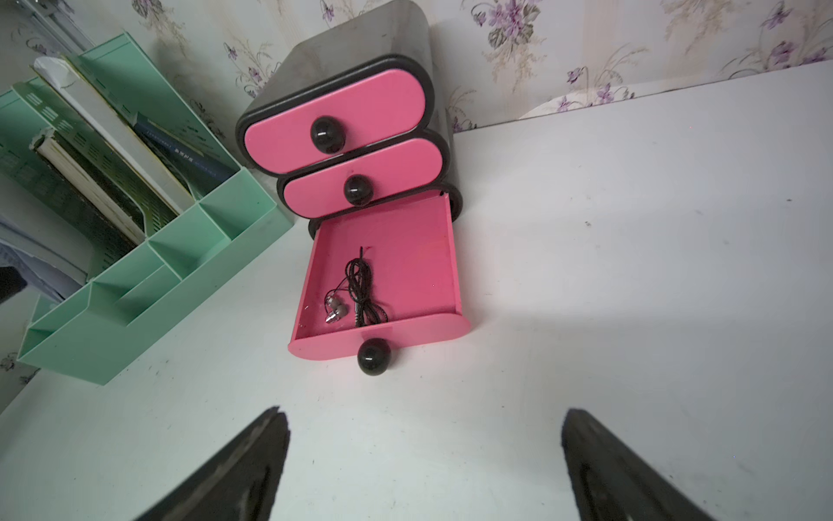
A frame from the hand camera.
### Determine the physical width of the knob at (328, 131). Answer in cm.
2.9

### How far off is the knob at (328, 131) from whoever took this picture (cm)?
25.5

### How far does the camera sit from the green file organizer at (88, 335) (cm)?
36.8

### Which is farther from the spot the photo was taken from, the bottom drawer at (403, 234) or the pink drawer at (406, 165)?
bottom drawer

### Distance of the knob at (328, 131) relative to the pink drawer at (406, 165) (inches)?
3.2

